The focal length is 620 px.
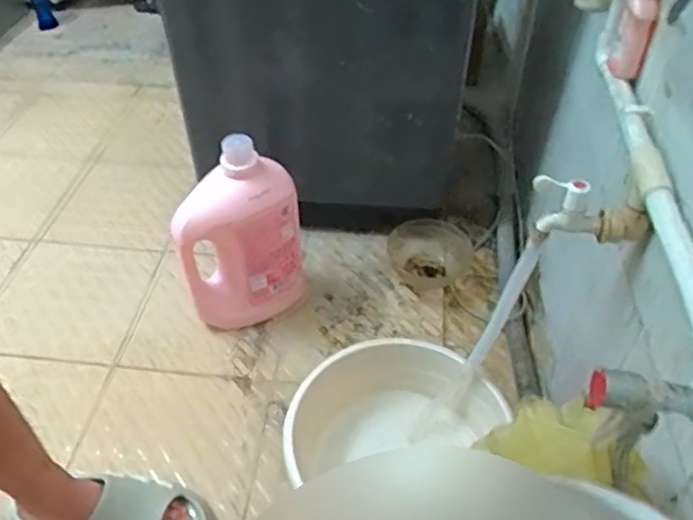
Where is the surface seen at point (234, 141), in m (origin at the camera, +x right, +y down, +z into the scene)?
(-0.179, -0.190, 1.003)

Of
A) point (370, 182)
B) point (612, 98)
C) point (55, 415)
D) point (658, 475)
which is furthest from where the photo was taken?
point (370, 182)

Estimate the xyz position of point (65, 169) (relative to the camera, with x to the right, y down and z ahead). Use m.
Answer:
(-0.740, -0.238, 1.648)

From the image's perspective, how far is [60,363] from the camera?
1182mm

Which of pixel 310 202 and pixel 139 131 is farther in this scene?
pixel 139 131

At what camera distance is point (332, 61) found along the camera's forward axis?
1.09 metres

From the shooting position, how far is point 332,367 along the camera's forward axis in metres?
1.15

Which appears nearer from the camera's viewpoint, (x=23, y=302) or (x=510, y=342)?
(x=510, y=342)

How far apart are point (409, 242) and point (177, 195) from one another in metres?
0.61

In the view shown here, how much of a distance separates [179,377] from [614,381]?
2.920 ft

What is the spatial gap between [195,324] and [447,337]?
496mm

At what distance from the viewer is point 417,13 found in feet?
3.23

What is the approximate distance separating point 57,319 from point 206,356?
0.33 metres

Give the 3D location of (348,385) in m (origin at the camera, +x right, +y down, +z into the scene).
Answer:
(0.003, 0.233, 1.162)

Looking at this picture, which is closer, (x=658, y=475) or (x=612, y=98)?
(x=658, y=475)

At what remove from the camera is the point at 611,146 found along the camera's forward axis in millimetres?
739

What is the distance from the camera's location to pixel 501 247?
1.31 meters

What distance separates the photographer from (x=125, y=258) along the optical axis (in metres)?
1.38

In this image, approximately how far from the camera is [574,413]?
1.766 ft

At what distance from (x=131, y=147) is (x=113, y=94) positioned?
0.874 ft

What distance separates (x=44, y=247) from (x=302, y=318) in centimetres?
64.6

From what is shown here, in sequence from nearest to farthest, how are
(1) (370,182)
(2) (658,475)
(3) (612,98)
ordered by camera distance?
(2) (658,475), (3) (612,98), (1) (370,182)

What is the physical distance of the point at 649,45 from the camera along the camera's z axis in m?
0.70
